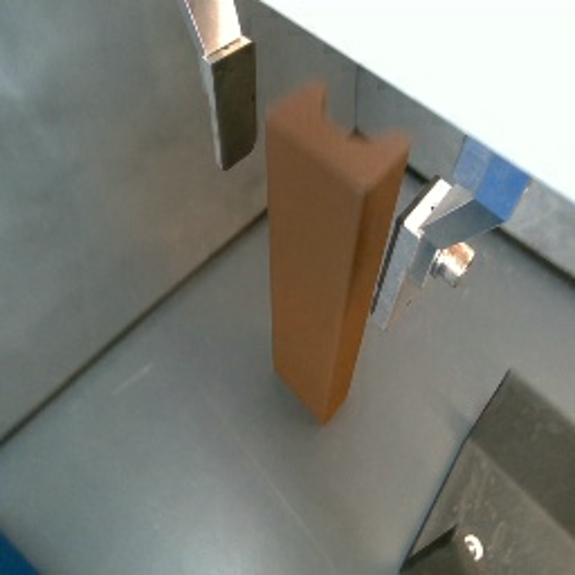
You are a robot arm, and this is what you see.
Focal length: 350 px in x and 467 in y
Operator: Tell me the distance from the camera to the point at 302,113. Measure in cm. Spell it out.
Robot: Thirteen centimetres.
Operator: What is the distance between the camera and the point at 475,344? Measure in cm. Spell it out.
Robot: Twenty-six centimetres.
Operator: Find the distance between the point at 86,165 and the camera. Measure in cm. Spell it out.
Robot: Twenty-four centimetres.
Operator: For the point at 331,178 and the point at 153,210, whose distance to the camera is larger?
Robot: The point at 153,210.
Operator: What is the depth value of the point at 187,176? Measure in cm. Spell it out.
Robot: Twenty-eight centimetres.
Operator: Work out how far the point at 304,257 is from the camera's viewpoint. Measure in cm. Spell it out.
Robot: Fifteen centimetres.
